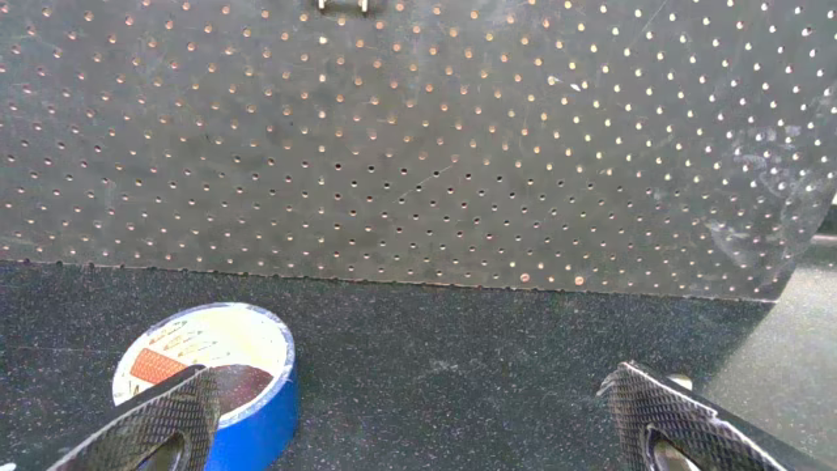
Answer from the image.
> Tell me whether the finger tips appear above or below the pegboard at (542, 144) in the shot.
The finger tips appear below the pegboard at (542, 144) in the shot.
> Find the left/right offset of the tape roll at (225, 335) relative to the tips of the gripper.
It's 11.9 cm left.
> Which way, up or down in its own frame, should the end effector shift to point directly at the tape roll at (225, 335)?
Move the gripper down.
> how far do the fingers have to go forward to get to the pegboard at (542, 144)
24.2 cm from the fingertips.
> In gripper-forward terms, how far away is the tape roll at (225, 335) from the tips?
Something like 12.7 cm.
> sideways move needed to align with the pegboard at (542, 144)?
8.9 cm right, more or less.
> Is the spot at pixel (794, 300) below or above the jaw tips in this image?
In the image, the spot at pixel (794, 300) is above the jaw tips.
